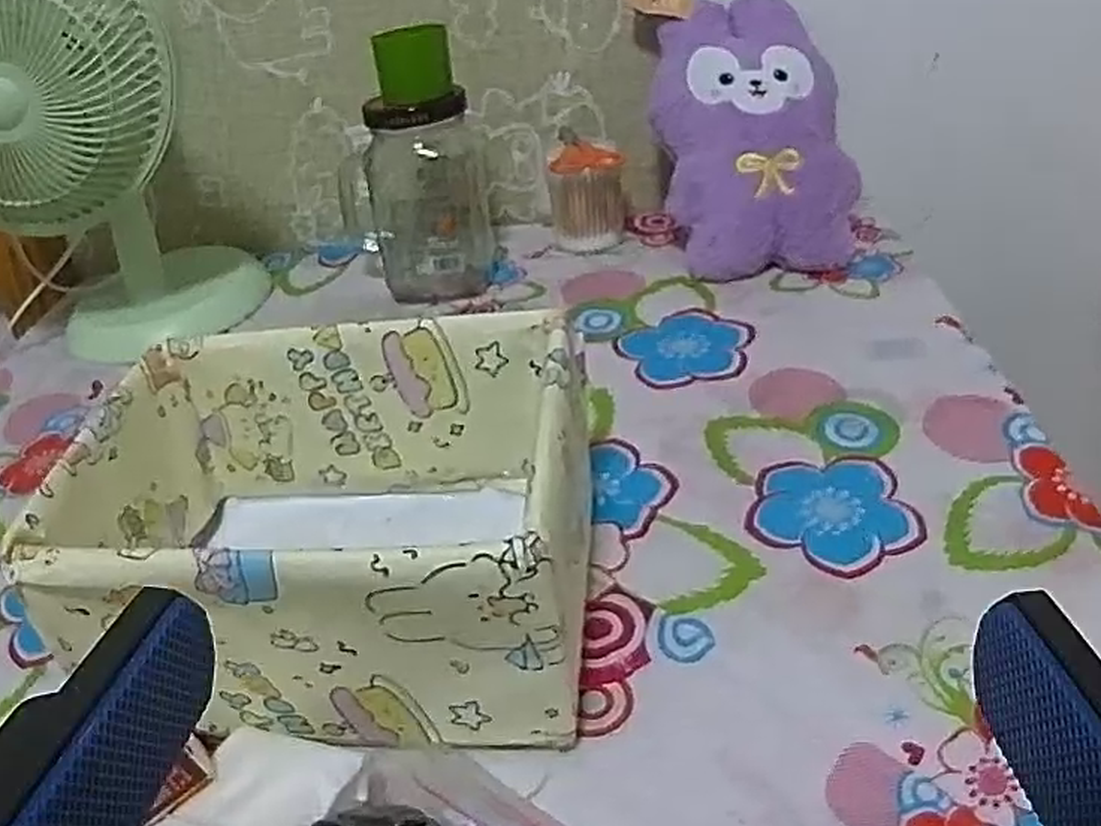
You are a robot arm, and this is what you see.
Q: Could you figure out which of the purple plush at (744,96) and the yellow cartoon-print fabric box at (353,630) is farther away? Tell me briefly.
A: The purple plush sits farther back.
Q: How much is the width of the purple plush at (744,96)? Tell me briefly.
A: Probably around 11.8 cm.
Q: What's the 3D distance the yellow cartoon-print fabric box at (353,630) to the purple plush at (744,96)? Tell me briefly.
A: About 46.9 cm apart.
